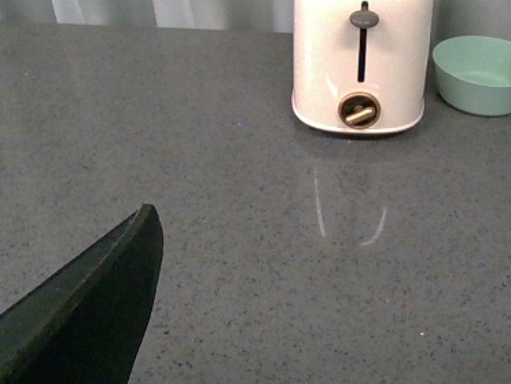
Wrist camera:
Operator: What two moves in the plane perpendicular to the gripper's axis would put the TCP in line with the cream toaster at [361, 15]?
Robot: Move 0.022 metres to the right and 0.092 metres down.
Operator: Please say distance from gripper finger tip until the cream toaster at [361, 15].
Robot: About 0.377 metres from the cream toaster at [361, 15].
